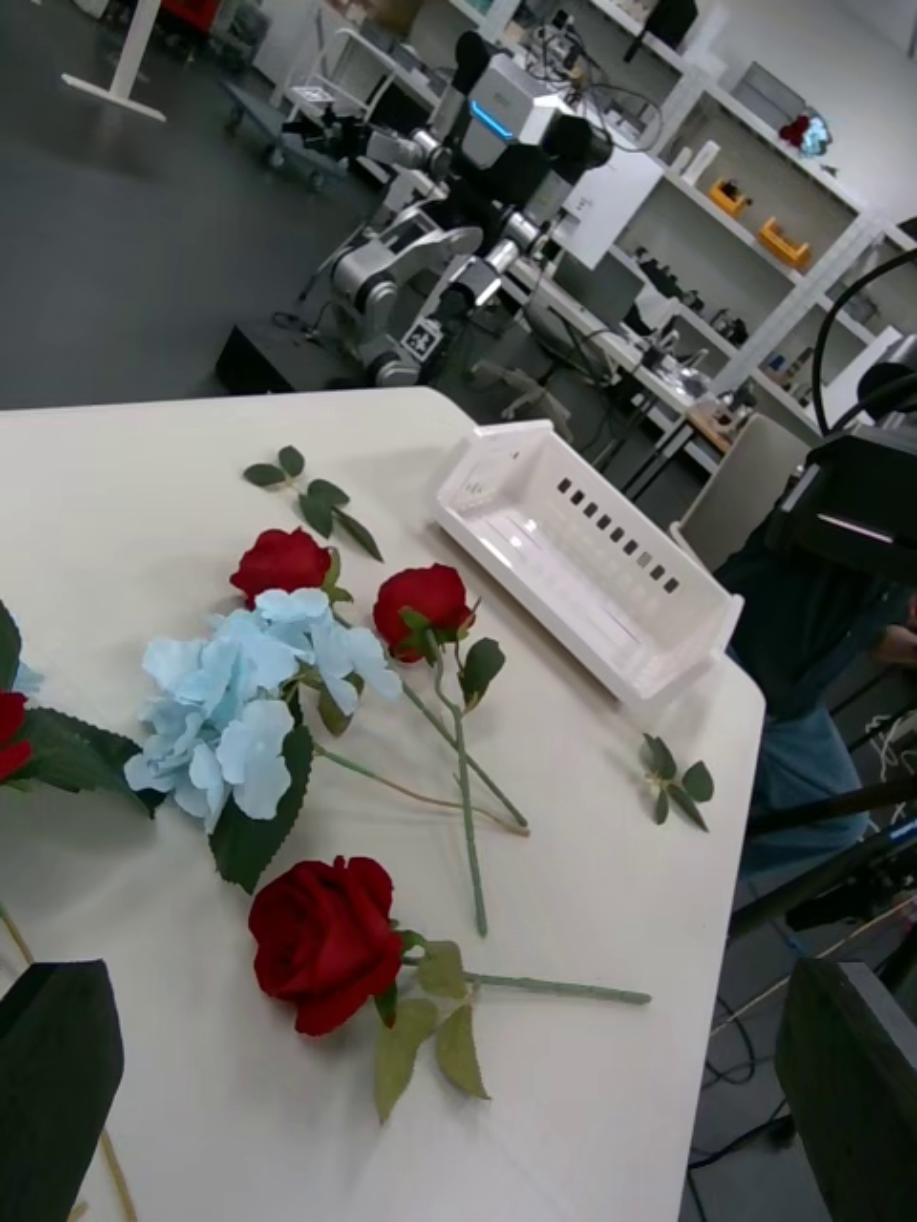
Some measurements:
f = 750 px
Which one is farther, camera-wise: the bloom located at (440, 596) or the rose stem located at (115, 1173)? The bloom sits farther back.
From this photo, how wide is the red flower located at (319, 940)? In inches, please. Something like 2.9 in.
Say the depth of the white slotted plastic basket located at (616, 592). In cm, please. The depth is 103.3 cm.
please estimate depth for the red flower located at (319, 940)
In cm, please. The depth is 37.0 cm.
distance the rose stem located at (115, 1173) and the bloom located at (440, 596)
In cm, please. About 44.1 cm apart.
